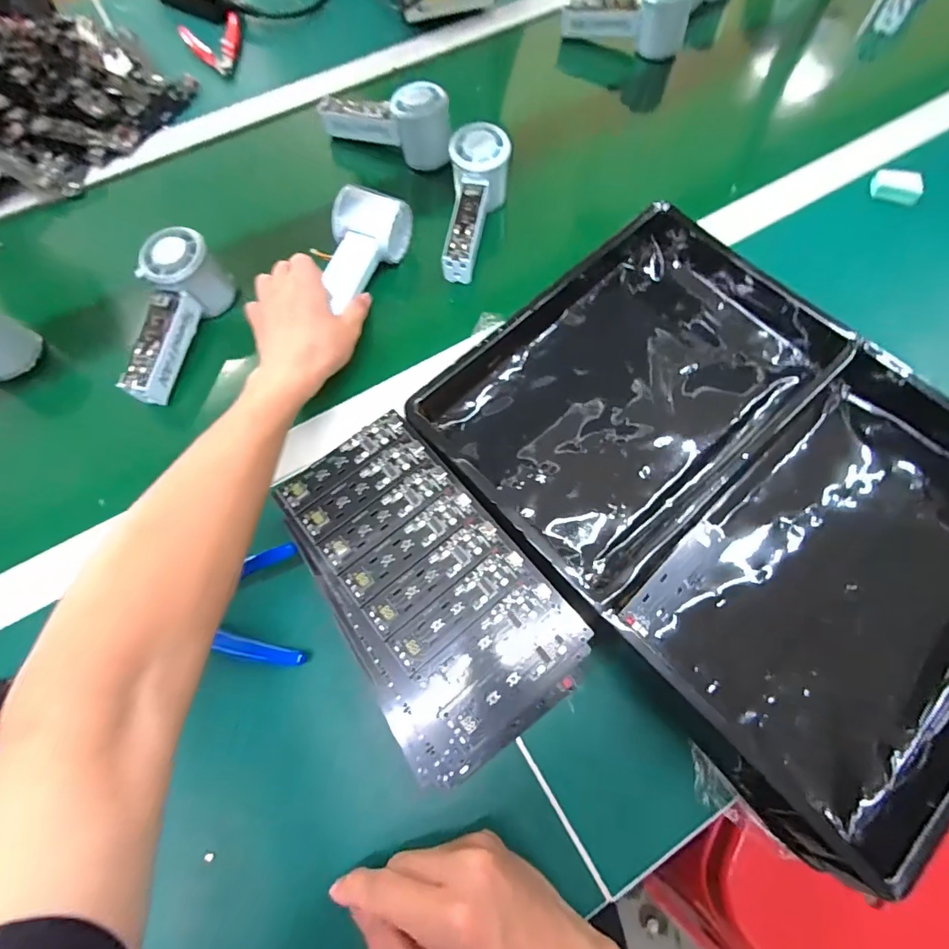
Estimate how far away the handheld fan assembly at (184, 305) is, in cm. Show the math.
Edges: (206, 247), (117, 384)
Real size across the view ≈ 14.8 cm
Size in pixels = √((206 − 117)² + (384 − 247)²) = 163 px
Focal length ≈ 480 px
Distance = focal length × real size ÷ size in pixels = 480 × 14.8 ÷ 163 = 43.6 cm
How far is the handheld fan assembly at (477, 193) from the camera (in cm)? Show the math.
Edges: (479, 121), (469, 284)
Real size across the view ≈ 16.1 cm
Size in pixels = √((479 − 469)² + (284 − 121)²) = 163 px
Distance = focal length × real size ÷ size in pixels = 480 × 16.1 ÷ 163 = 47.4 cm
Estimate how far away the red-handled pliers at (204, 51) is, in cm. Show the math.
Edges: (230, 11), (230, 77)
Real size across the view ≈ 8.5 cm
Size in pixels = 77 − 11 = 66 px
Distance = focal length × real size ÷ size in pixels = 480 × 8.5 ÷ 66 = 61.8 cm
